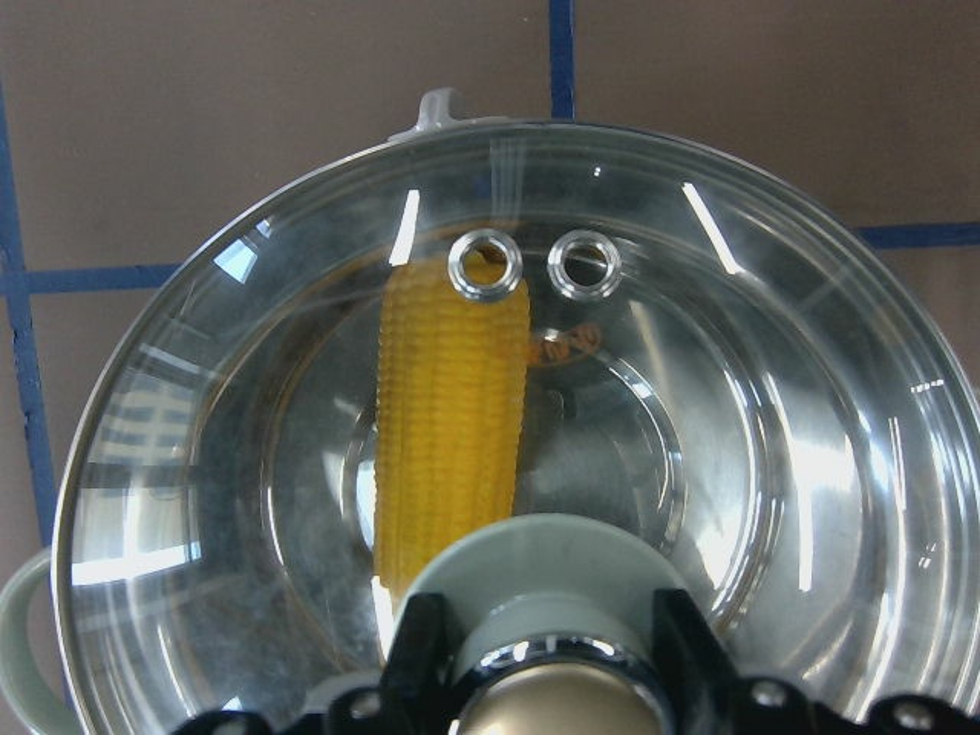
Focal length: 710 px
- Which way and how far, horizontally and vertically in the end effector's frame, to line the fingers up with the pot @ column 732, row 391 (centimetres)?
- 7.3 centimetres to the right; 4.1 centimetres up
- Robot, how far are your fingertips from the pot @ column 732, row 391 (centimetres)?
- 12.9 centimetres
